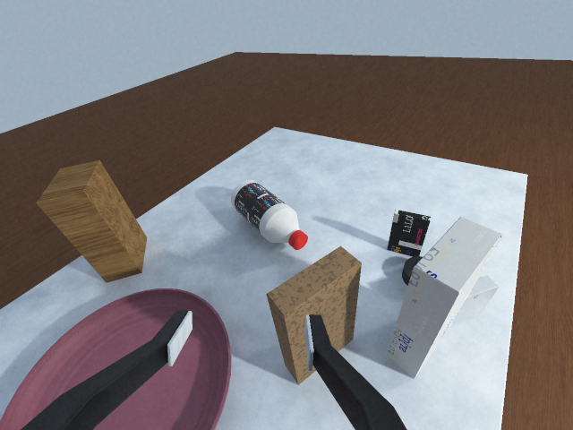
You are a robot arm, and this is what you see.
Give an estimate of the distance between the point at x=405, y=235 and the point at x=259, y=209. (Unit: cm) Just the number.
23.7
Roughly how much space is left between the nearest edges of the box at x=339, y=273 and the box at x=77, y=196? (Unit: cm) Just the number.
29.4
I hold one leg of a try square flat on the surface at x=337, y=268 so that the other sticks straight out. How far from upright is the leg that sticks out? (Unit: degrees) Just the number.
0
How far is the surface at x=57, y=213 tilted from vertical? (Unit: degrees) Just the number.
0
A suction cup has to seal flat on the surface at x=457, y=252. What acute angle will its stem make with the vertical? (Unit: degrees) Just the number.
0
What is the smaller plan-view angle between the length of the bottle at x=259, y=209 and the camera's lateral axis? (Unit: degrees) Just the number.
53
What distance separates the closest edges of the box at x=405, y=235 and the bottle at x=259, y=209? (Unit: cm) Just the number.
12.9
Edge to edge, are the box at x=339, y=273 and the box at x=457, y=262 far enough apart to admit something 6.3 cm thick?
No
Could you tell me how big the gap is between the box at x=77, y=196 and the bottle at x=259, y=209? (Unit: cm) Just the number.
17.5
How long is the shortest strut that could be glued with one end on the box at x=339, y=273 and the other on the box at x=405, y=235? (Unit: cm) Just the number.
15.6
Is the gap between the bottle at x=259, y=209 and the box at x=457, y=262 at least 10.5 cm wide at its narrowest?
Yes
